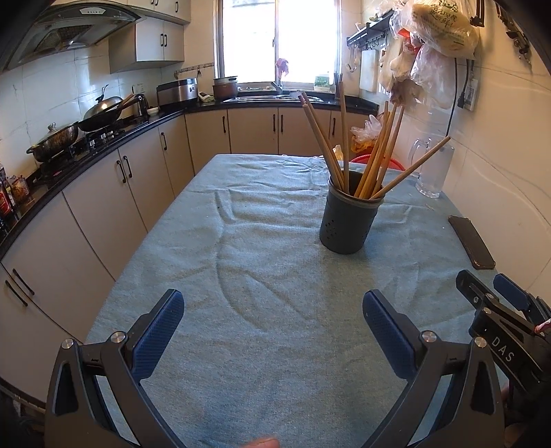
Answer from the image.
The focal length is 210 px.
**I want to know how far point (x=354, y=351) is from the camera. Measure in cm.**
The camera is 19.1 cm from point (x=354, y=351).

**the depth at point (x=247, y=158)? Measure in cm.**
Maybe 58.0 cm.

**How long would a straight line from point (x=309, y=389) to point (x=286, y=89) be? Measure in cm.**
It comes to 204.0 cm.

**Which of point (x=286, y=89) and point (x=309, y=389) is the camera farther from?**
It would be point (x=286, y=89).

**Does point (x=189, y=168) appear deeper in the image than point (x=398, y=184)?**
Yes.

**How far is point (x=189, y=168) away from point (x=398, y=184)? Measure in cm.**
About 156.2 cm apart.

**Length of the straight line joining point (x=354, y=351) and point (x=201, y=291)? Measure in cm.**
Close to 19.8 cm.

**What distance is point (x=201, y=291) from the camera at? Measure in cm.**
Point (x=201, y=291) sits about 25.1 cm away.

